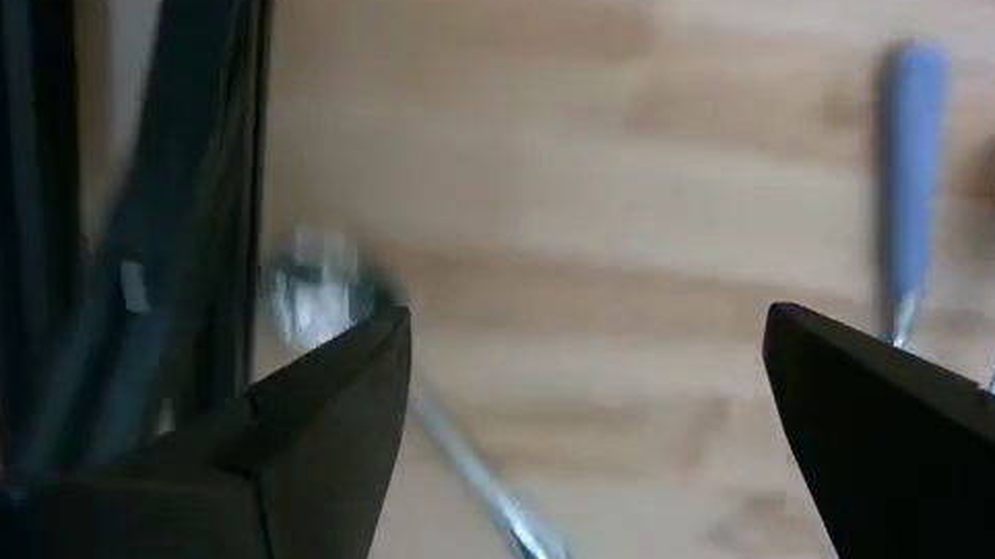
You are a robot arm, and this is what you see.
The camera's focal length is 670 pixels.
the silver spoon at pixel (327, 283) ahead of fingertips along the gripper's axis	105 mm
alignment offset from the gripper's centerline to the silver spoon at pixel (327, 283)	78 mm to the left, then 42 mm down
